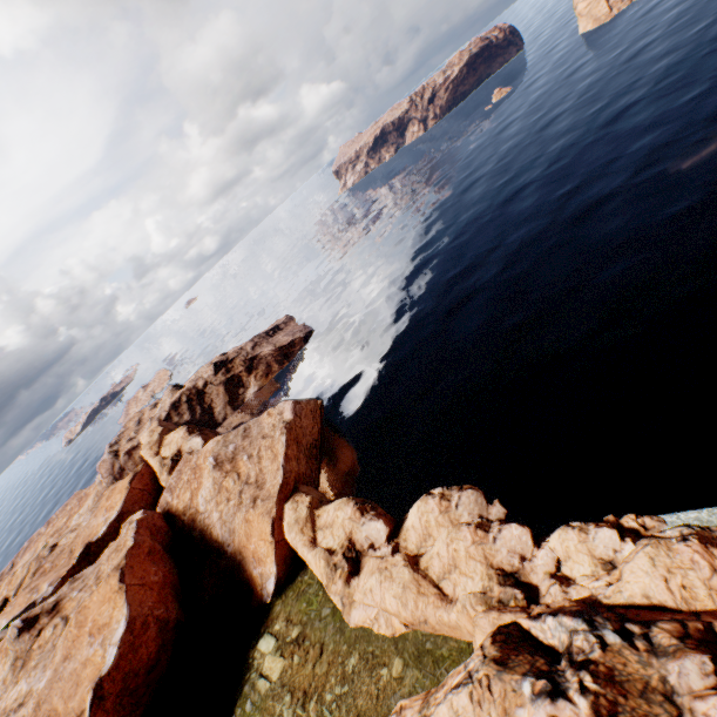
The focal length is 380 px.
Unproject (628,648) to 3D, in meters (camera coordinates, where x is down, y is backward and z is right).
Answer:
(11.47, -14.90, 10.67)

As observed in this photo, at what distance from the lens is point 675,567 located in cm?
1790

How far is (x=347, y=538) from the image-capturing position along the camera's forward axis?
109 feet

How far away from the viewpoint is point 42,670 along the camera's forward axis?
35.0 metres

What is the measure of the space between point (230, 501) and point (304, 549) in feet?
54.4

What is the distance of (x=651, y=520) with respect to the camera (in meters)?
23.3

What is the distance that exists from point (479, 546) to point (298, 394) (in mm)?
45329

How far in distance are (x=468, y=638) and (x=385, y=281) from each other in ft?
209

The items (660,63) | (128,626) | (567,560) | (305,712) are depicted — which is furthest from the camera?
(660,63)

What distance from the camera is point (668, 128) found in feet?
170

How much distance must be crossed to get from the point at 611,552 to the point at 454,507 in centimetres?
1135

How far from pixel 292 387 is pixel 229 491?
25.5m

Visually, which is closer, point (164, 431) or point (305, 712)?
point (305, 712)

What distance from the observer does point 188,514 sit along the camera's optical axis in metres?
51.9

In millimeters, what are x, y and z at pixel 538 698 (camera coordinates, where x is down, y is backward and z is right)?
(12877, -14230, 6783)

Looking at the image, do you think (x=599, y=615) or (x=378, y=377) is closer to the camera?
(x=599, y=615)

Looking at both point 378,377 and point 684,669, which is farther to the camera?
point 378,377

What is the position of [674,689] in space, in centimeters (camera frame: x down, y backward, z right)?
(1172, -1335, 1117)

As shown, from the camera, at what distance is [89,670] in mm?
30842

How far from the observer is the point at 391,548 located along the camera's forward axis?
103 ft

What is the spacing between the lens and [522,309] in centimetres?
4487

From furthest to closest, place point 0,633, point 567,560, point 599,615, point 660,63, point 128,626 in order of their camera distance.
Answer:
point 660,63 > point 0,633 > point 128,626 > point 567,560 > point 599,615

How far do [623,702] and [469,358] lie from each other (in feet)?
111
